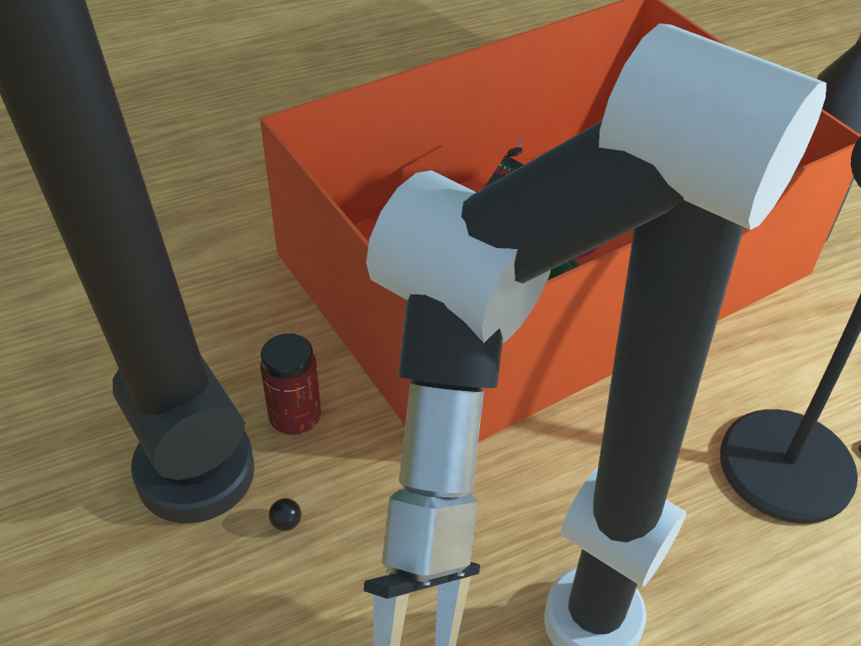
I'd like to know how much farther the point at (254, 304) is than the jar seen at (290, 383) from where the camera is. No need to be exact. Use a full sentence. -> The distance from the camera to the point at (254, 304) exceeds that to the jar seen at (290, 383) by 0.2 metres.
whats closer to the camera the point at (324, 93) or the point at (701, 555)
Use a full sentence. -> The point at (324, 93) and the point at (701, 555) differ in depth, and the closer of them is the point at (701, 555).
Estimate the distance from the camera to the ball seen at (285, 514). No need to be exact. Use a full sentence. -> The ball seen at (285, 514) lies at roughly 1.0 metres from the camera.
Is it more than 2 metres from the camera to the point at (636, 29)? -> No.
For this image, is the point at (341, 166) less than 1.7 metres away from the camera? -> Yes.
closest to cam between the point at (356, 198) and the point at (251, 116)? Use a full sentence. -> Of the point at (356, 198) and the point at (251, 116), the camera is closer to the point at (356, 198).
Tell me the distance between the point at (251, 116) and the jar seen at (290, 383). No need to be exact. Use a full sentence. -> Going straight from the point at (251, 116) to the jar seen at (290, 383) covers 0.6 metres.
